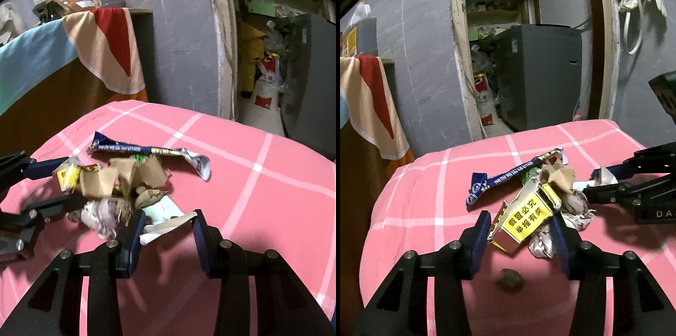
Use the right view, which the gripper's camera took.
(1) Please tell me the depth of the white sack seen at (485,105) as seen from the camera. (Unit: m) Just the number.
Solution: 1.38
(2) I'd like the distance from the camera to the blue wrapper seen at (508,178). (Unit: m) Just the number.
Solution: 0.17
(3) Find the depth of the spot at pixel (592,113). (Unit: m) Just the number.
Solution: 0.82
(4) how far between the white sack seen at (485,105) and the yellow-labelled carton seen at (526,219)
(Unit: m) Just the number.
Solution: 1.43
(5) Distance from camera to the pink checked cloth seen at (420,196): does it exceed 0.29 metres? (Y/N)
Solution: N
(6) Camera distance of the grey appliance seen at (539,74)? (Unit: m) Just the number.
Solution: 0.85
